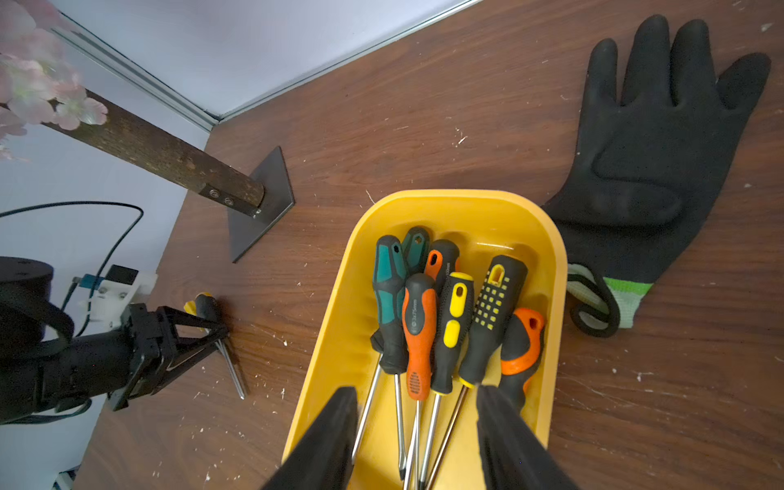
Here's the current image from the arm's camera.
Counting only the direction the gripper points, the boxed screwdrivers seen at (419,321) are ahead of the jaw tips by 9.4 cm.
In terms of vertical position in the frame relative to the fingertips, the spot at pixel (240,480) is further down.
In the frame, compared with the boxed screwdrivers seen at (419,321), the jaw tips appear lower.
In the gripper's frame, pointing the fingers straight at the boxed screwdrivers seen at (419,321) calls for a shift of 0.5 cm to the right and 4.7 cm down.
